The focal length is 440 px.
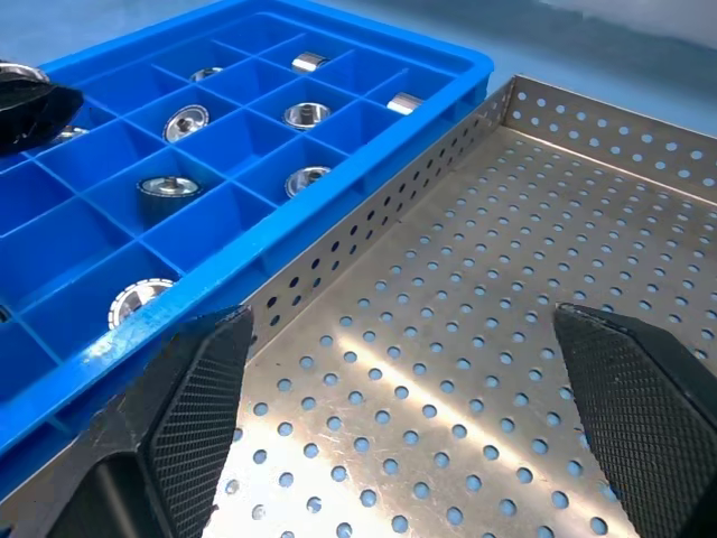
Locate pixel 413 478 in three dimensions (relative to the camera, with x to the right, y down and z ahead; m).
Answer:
(0.028, 0.095, 0.200)

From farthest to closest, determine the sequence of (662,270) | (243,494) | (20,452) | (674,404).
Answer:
(662,270) → (243,494) → (20,452) → (674,404)

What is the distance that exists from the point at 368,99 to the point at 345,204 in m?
0.124

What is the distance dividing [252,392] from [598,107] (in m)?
0.325

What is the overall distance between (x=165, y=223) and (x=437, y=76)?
0.255m

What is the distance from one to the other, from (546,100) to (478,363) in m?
0.237

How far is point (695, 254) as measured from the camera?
0.959 feet

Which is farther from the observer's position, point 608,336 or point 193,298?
point 193,298

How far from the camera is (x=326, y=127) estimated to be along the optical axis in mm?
311

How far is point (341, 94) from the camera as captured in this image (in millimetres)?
339

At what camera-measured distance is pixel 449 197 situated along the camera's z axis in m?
0.326

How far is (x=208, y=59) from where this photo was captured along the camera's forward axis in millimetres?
403

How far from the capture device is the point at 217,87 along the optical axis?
1.142 ft

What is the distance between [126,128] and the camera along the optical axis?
303 mm

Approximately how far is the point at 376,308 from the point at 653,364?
0.636 ft

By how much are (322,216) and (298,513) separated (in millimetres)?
142

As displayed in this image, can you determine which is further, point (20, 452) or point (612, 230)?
point (612, 230)

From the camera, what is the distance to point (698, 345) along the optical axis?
0.247 meters

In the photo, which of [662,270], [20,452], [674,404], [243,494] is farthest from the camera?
[662,270]

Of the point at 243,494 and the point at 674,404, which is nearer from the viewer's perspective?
the point at 674,404

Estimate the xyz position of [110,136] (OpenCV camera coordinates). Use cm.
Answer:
(-16.6, -9.1, 29.9)

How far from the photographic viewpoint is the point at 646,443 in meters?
0.070

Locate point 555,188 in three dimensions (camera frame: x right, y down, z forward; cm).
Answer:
(15.4, -6.1, 33.4)
